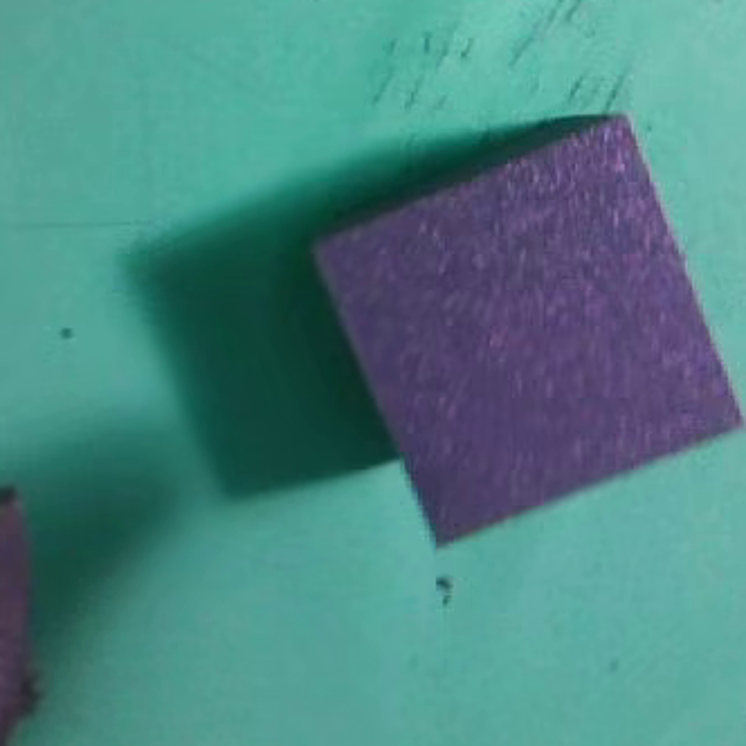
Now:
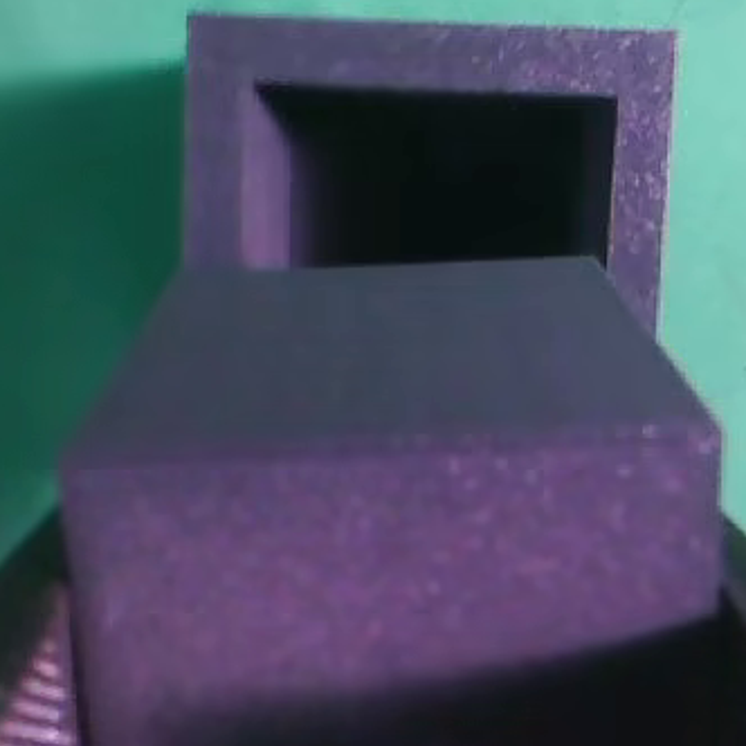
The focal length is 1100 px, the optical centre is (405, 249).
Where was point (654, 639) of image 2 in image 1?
on the gripper
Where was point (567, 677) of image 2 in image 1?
moved
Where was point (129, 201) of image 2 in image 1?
out of view
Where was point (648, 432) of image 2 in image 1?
moved
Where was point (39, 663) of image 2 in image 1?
on the gripper
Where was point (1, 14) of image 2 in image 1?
out of view
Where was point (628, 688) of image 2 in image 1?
on the gripper
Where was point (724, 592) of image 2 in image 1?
on the gripper
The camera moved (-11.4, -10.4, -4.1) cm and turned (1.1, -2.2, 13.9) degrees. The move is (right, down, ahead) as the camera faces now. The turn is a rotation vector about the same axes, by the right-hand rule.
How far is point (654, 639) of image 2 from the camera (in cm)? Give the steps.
Match in image 1: it moves with the camera, so can't triangulate
Estimated depth ≈ 9.5 cm
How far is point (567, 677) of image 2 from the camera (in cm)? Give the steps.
Match in image 1: it moved, so can't triangulate
Estimated depth ≈ 9.7 cm
